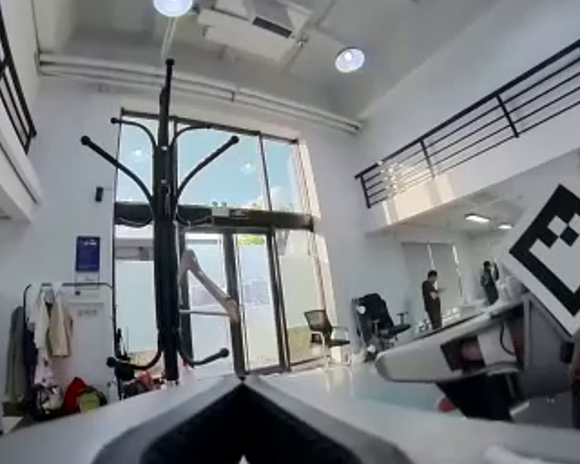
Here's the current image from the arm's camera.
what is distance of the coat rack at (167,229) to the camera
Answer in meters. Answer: It's roughly 0.562 meters from the lens.
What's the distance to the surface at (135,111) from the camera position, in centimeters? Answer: Approximately 371.4 centimeters.
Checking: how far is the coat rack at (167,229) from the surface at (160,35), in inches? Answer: Around 192.5 inches, point to point.
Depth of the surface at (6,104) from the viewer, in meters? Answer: That's 1.727 meters.
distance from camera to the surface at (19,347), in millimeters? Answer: Its depth is about 1752 millimeters.
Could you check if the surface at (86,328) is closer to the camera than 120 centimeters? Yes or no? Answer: No
